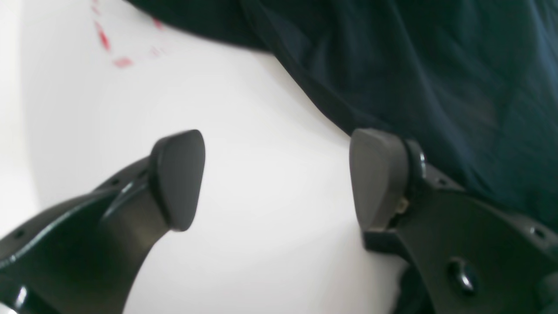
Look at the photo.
Input: From where this photo was taken, how far away is point [139, 169] in mm? Roughly is fine.
Output: 79 mm
Input: From where this photo was taken, how far away is point [371, 61] in mm? Roughly is fine.
Output: 251 mm
Input: From where this photo was taken, how far away is point [526, 63] in mm? Roughly is fine.
Output: 227 mm
Input: From where this photo was taken, how far away is point [174, 42] in mm? Roughly is fine.
Output: 295 mm
Input: From where this photo was taken, how far away is point [515, 96] in mm? Roughly is fine.
Output: 228 mm
Input: From where this photo was taken, how far away is point [416, 47] in mm? Roughly is fine.
Output: 250 mm
Input: Where along the depth axis is point [268, 62], counting from the camera in mm? Roughly is fine.
Output: 275 mm
Input: how far between point [526, 63] and point [515, 96]
(Unit: mm) Roughly is fine.
Output: 34 mm
